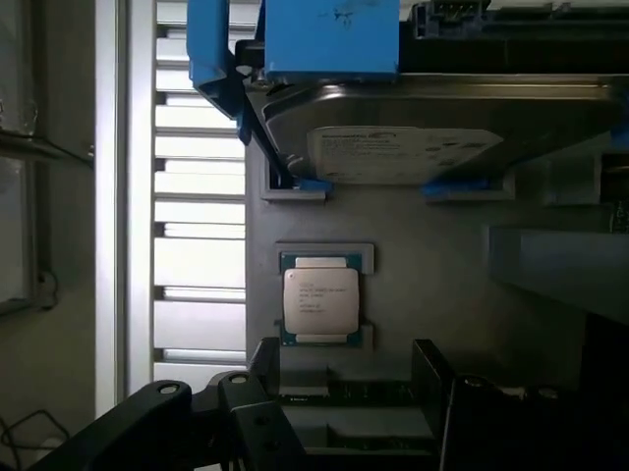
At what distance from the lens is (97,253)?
0.238 metres

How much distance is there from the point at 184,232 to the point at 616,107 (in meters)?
0.215

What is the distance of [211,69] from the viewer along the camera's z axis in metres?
0.072

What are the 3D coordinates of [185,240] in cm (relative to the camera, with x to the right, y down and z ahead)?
(-7.9, 0.0, 23.9)

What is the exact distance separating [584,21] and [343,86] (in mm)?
51

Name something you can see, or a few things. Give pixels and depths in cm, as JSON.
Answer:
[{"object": "cpu", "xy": [321, 303], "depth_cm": 21.7}]

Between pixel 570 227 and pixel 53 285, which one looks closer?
pixel 570 227

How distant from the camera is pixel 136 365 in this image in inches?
9.61

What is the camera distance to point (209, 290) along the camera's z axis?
241 millimetres

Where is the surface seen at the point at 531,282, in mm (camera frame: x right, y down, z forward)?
(103, 20, 182)

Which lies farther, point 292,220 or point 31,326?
point 31,326

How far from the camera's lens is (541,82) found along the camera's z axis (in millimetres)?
81

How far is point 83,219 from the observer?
41.91 inches

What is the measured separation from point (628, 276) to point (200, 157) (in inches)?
8.42

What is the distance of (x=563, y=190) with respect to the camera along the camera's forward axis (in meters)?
0.213

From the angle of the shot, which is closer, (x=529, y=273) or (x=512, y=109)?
(x=512, y=109)

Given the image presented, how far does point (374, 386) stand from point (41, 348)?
3.967 feet

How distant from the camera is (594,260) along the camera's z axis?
0.441ft
